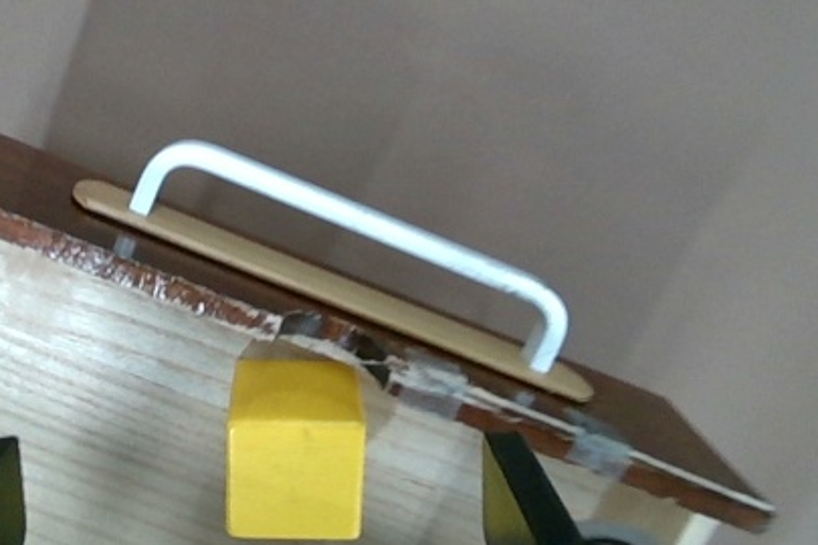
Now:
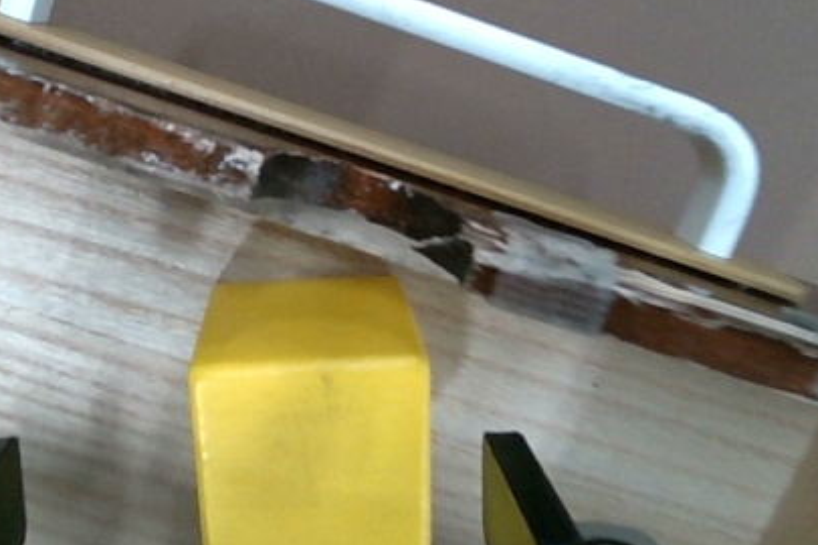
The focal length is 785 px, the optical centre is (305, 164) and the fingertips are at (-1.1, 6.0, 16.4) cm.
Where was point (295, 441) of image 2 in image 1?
[285, 466]
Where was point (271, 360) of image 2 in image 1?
[275, 418]
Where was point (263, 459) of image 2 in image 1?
[266, 474]
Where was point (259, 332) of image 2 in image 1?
[267, 398]
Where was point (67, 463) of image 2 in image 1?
[131, 465]
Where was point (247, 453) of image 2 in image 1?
[257, 470]
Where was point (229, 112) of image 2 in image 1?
[261, 278]
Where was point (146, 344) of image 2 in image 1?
[190, 393]
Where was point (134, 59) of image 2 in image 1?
[204, 239]
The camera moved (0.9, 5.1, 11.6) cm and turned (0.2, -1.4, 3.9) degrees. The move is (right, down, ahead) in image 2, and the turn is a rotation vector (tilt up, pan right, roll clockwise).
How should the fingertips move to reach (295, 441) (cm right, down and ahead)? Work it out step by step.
Same point in image 1: (285, 466)
Lens distortion: small
Without the rotation = (285, 466) rotated by (-0.2, 1.4, -3.9) degrees = (325, 469)
Parallax in x = 325 - 295 = 30 px
Pixels from centre = 325 - 305 = 20 px
Depth = (focal length * move right - pixels from centre * move ahead) / parallax = (785 * 0.9 - 20 * 11.6) / 30 = (706.5 - 232) / 30 = 474.5 / 30 = 15.8 cm
Right of the camera = (x - centre x) * depth / focal length = (295 - 305) * 15.8 / 785 = -0.2 cm
Down from the camera = (y - centre y) * depth / focal length = (441 - 164) * 15.8 / 785 = 5.6 cm
Offset = (right, down, depth) - fingertips = (-0.2, 5.6, 15.8) - (-1.1, 6.0, 16.4) = (0.9, -0.4, -0.6) cm
If I closed now, would that point be between the fingertips? yes
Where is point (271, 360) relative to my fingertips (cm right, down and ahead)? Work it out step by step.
Same point in image 1: (275, 418)
Lens distortion: small
Without the rotation = (275, 418) rotated by (-0.2, 1.4, -3.9) degrees = (312, 422)
Parallax in y = 422 - 360 = 62 px
Pixels from centre = 422 - 164 = 258 px
Depth = (focal length * move down - pixels from centre * move ahead) / parallax = (785 * 5.1 - 258 * 11.6) / 62 = (4003.5 - 2992.8) / 62 = 1010.7 / 62 = 16.3 cm
Right of the camera = (x - centre x) * depth / focal length = (271 - 305) * 16.3 / 785 = -0.7 cm
Down from the camera = (y - centre y) * depth / focal length = (360 - 164) * 16.3 / 785 = 4.1 cm
Offset = (right, down, depth) - fingertips = (-0.7, 4.1, 16.3) - (-1.1, 6.0, 16.4) = (0.4, -1.9, -0.1) cm
If I closed now, would that point be between the fingertips? no
